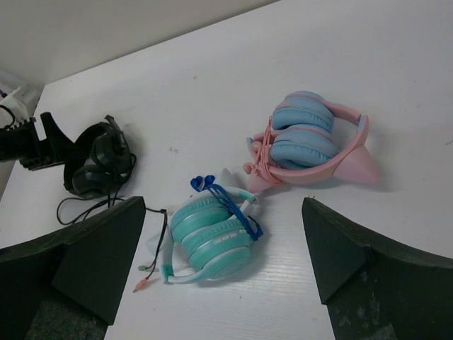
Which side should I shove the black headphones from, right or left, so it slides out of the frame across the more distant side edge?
left
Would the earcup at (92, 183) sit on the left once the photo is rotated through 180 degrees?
no
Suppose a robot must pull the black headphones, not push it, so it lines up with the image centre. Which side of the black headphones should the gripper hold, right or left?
right
